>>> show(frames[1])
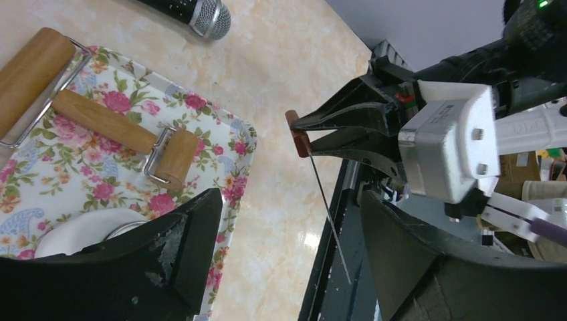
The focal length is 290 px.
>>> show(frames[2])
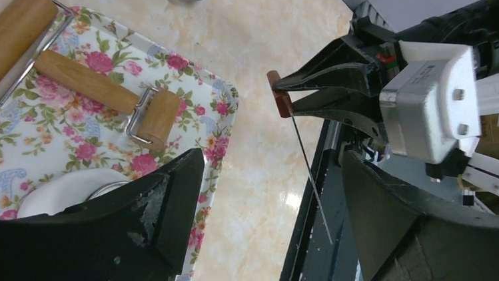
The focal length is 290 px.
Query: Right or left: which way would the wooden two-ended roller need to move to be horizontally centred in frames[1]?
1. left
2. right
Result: 2
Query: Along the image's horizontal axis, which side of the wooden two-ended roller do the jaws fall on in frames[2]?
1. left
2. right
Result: 2
